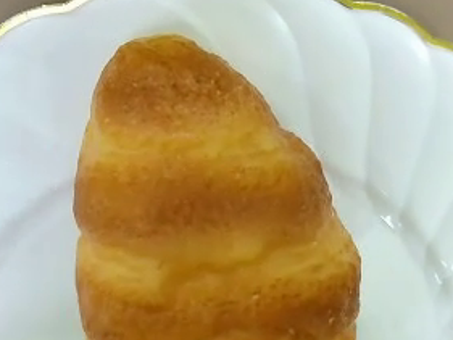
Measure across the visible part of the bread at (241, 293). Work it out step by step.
True size: about 5.5 cm
Endpoints: (80, 297), (358, 291)
Apparent size = sqrt((358 - 80)^2 + (297 - 291)^2) = 278 px
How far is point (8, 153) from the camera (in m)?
0.125
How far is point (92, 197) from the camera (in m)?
0.105
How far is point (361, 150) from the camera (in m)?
0.127
